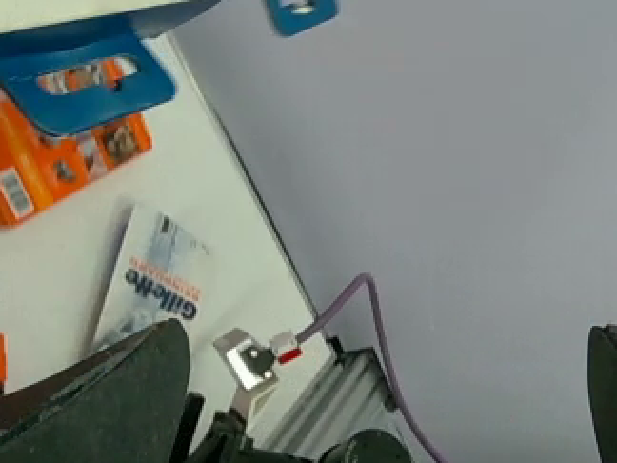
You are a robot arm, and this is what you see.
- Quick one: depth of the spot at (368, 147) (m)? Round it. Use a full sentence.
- The range from the camera to the spot at (368, 147) is 0.84m.
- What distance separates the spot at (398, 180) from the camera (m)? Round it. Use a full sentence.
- From where the picture was taken, the spot at (398, 180) is about 0.84m away.
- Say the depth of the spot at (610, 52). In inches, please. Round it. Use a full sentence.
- The spot at (610, 52) is at a depth of 27in.
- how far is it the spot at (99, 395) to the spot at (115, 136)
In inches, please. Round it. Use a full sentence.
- The direct distance between the spot at (99, 395) and the spot at (115, 136) works out to 24in.
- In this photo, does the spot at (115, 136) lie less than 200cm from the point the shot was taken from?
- yes
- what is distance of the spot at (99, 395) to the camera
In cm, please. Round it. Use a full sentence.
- Seen from the camera, the spot at (99, 395) lies at a depth of 11cm.
